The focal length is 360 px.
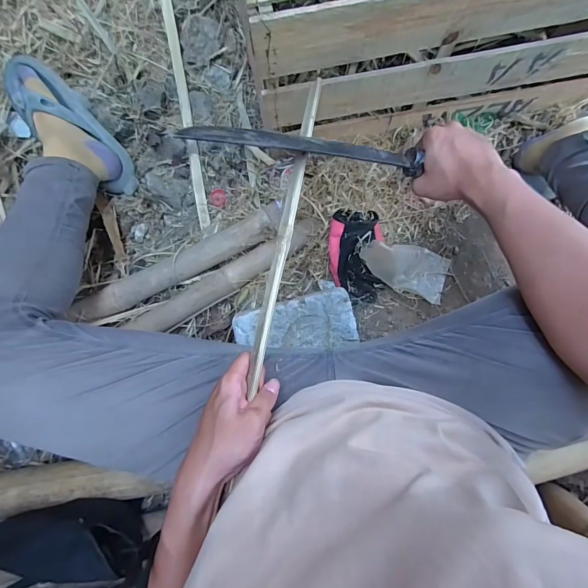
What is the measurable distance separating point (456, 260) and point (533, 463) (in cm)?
36.8

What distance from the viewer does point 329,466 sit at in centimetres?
29.5

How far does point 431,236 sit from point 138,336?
1.787 feet

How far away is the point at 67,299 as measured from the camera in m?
0.521

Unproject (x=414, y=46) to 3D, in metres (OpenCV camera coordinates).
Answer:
(0.152, -0.312, 0.448)

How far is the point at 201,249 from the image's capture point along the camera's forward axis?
2.116ft

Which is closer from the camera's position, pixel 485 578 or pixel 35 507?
pixel 485 578

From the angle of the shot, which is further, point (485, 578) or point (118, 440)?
point (118, 440)

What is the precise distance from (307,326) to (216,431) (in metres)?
0.268

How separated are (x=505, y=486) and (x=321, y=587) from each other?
6.88 inches

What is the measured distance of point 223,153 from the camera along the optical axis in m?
0.717

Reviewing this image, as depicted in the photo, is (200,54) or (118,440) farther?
(200,54)

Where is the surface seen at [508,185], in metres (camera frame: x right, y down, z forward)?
(0.230, -0.116, 0.382)

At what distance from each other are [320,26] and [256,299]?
1.413 feet

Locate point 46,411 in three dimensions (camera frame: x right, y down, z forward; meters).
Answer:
(-0.269, 0.128, 0.386)

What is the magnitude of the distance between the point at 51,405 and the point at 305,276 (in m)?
0.438

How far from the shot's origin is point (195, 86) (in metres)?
0.723

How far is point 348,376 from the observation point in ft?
1.360

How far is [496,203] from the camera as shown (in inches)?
14.86

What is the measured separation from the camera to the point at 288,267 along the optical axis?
67.4 centimetres

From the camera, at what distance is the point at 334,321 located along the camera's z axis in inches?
22.45

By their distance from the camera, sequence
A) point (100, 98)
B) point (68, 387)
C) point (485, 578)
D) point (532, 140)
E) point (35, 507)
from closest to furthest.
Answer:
point (485, 578)
point (68, 387)
point (35, 507)
point (532, 140)
point (100, 98)

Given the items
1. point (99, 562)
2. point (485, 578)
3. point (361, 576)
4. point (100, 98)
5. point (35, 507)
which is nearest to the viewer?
point (485, 578)
